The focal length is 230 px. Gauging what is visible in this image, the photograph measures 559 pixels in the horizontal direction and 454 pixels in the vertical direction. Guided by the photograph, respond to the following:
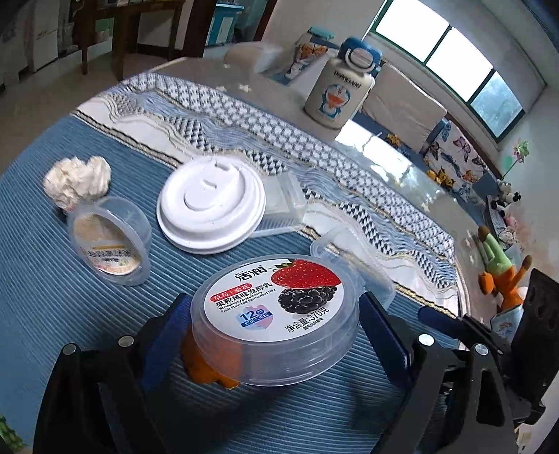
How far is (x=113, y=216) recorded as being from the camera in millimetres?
98

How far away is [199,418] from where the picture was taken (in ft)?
0.340

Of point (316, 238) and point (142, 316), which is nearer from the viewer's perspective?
point (142, 316)

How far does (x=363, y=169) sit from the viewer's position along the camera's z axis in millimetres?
315

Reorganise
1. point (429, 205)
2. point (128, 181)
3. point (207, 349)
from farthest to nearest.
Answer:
point (429, 205)
point (128, 181)
point (207, 349)

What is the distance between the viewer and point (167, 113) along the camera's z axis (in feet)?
0.787

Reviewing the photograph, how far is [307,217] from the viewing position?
22.3cm

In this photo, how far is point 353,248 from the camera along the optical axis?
0.229m

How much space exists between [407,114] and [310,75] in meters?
0.888

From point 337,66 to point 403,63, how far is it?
2.266 m

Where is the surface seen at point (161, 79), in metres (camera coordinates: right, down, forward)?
(-0.197, -0.252, 0.280)

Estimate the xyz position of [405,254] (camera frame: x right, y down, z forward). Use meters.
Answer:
(0.167, 0.035, 0.262)

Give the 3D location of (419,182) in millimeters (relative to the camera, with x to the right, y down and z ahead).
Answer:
(294, -95, 402)

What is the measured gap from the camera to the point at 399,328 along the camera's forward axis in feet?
0.246

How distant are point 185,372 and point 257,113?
320mm

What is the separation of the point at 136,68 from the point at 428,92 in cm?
301.1

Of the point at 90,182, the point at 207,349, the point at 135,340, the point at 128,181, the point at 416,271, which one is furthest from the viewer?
the point at 416,271

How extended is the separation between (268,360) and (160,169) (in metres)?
0.198

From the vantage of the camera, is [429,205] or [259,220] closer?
[259,220]

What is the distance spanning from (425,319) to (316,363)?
0.495 ft

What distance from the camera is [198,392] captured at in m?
0.114

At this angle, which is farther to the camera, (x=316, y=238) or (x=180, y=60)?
(x=180, y=60)

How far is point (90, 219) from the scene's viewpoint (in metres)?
0.097
